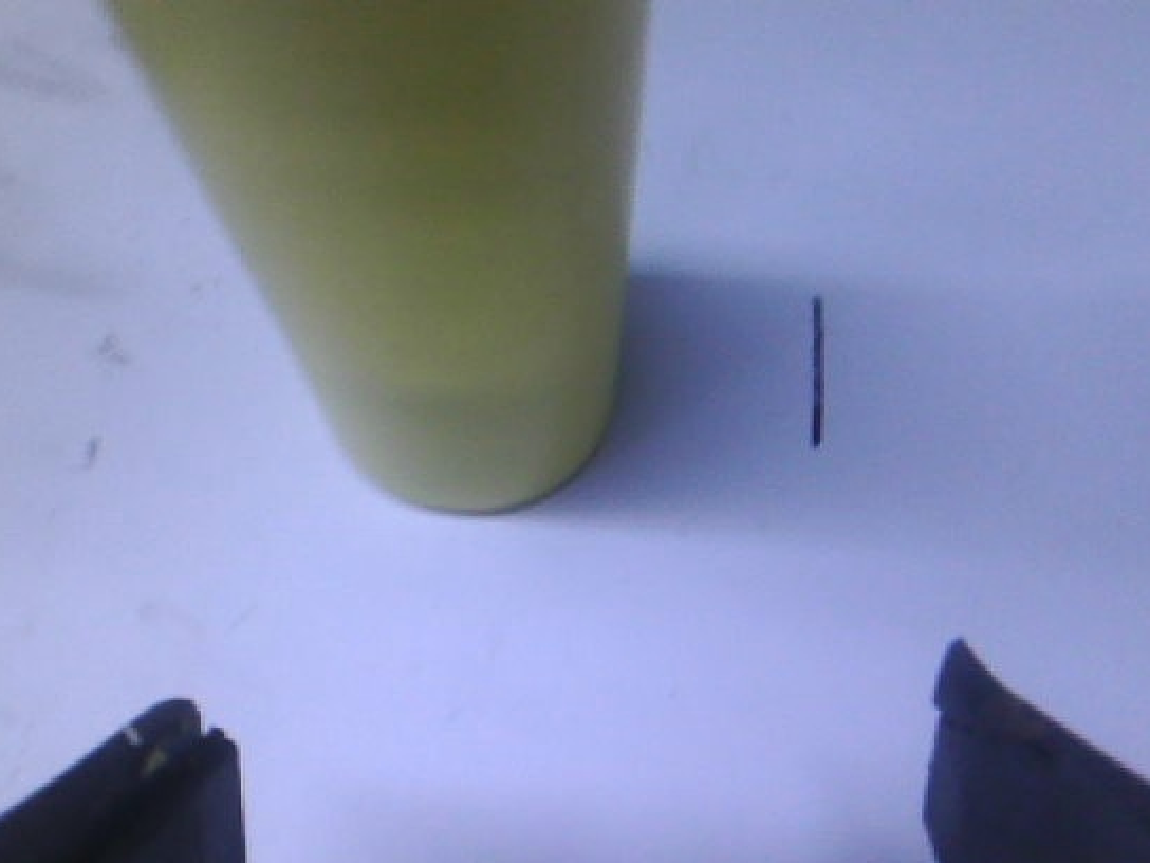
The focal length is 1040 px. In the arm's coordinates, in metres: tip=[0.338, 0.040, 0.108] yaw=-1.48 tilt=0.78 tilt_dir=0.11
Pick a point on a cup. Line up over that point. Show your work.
Cup: at (415, 163)
Going straight down, the gripper lands at: (589, 846)
Error right in the picture ~ -0.018 m
Error up in the picture ~ 0.061 m
Picture right, in the arm's axes = (cos(yaw), sin(yaw)) = (cos(-1.48), sin(-1.48)) = (0.091, -0.996)
Picture up, in the arm's axes = (-sin(yaw), cos(yaw)) = (0.996, 0.091)
Move = error right * picture right + error up * picture up = -0.018 * (0.091, -0.996) + 0.061 * (0.996, 0.091) = (0.059, 0.023) m
Target = tip + move = (0.338, 0.040) + (0.059, 0.023) = (0.397, 0.063) m
Length of the move = sqrt(0.059**2 + 0.023**2) = 0.063 m
Lined up already (within 0.02 m)? 0.063 >= 0.02, so no
